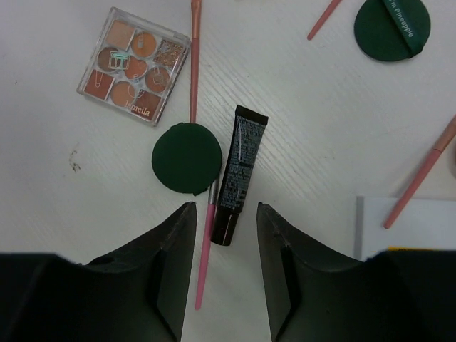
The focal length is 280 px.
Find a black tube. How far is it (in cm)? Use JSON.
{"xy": [239, 164], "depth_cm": 19.6}
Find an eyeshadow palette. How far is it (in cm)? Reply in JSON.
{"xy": [133, 65], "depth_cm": 21.1}
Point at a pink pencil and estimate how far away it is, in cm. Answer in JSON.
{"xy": [205, 264], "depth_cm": 21.1}
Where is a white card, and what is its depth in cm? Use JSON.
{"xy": [406, 224], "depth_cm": 19.6}
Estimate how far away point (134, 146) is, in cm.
21.5
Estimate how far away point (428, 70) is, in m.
0.199
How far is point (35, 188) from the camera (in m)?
0.221
